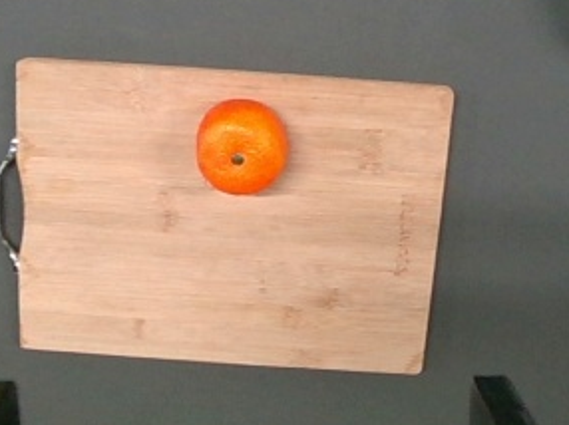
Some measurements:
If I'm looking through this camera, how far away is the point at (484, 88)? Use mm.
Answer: about 585 mm
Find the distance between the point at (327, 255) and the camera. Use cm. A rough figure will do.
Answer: about 62 cm
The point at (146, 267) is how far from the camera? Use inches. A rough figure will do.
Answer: about 25 in
